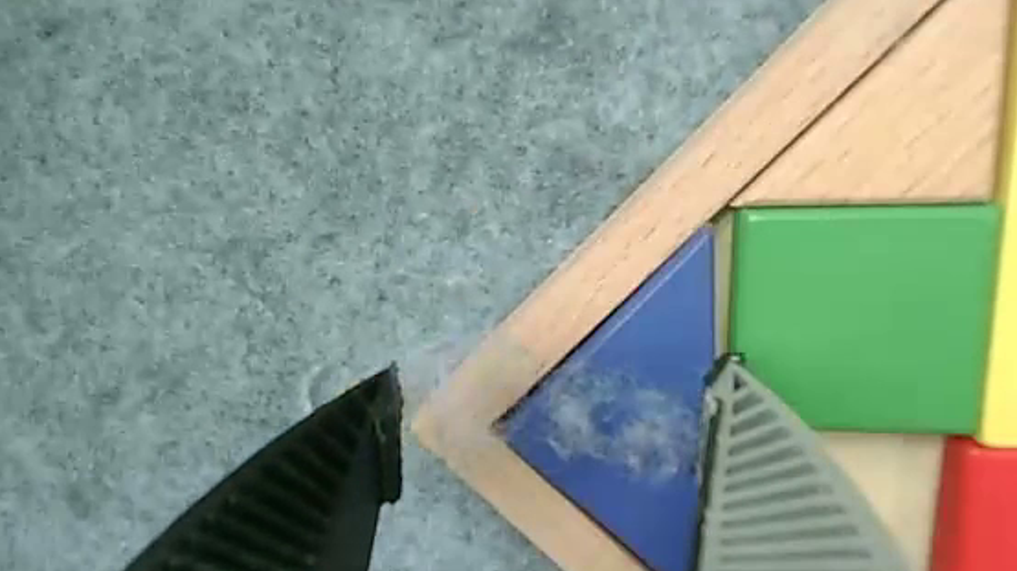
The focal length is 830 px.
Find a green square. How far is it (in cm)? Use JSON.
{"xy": [861, 303], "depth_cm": 12.1}
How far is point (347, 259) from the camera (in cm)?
14.4
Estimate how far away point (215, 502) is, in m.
0.098
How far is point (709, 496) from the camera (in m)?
0.095
